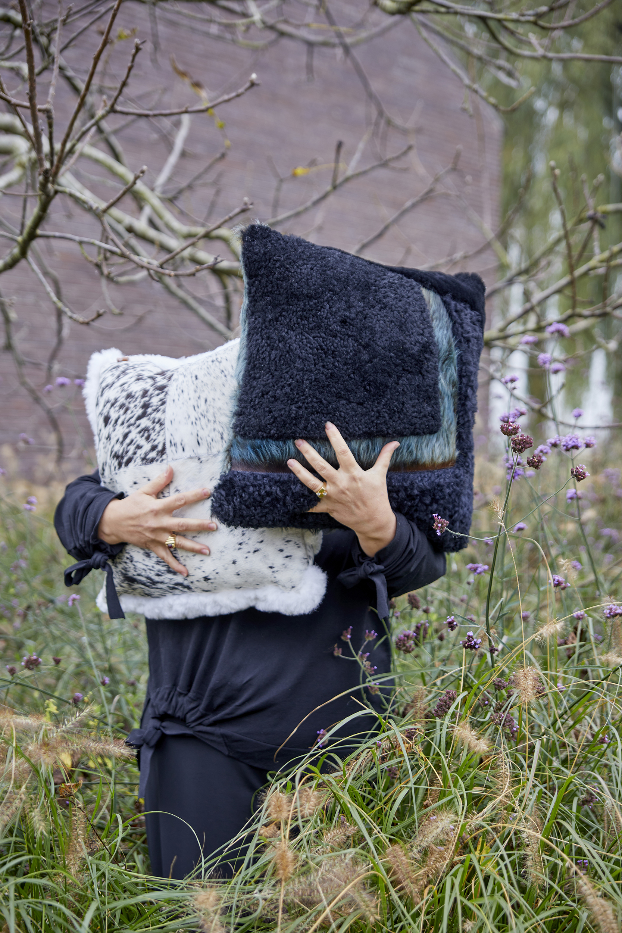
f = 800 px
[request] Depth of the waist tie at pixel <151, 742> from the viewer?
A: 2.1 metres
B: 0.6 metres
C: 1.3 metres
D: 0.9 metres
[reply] C: 1.3 metres
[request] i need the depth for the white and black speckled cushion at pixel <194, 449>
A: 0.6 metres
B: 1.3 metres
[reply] B: 1.3 metres
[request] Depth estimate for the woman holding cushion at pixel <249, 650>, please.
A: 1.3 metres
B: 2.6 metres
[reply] A: 1.3 metres
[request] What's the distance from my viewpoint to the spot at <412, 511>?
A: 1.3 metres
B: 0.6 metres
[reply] A: 1.3 metres
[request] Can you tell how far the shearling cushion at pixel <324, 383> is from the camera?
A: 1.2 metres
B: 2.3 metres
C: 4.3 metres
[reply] A: 1.2 metres
